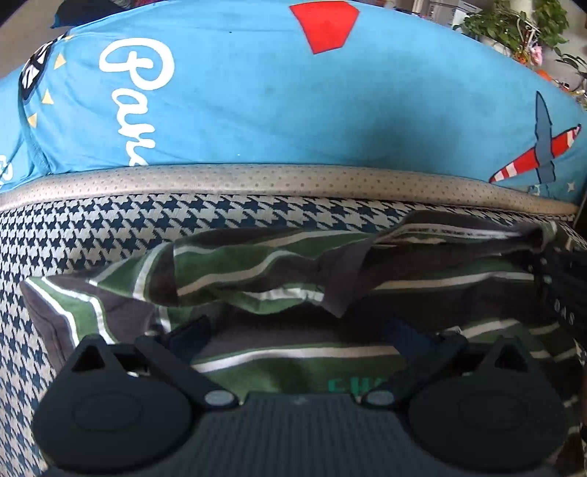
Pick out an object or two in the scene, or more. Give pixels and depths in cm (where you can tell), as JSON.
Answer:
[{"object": "beige dotted band", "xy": [294, 180]}, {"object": "houndstooth seat", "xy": [110, 228], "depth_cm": 19.8}, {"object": "blue cushion", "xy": [257, 95], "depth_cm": 20.5}]

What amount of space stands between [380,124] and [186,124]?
17.8 centimetres

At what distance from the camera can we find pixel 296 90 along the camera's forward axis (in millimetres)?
204

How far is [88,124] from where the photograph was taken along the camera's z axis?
0.193m

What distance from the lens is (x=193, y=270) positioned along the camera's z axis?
14.5 cm

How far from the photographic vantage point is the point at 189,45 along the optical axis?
0.168m

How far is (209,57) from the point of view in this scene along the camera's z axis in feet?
0.583

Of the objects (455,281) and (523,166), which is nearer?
(455,281)

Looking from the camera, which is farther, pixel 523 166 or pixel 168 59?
pixel 523 166

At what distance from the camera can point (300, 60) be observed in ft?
0.613

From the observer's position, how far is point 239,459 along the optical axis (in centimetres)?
3.9

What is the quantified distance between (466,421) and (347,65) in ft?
0.805

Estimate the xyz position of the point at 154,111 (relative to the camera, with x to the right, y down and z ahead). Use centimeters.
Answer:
(-13.4, -13.0, 20.1)

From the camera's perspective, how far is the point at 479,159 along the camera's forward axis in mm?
243

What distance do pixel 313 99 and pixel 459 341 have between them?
0.213 meters

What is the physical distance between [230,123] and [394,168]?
163 millimetres

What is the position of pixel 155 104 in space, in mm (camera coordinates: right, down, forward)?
(-131, -135, 197)

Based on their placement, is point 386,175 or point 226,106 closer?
point 226,106
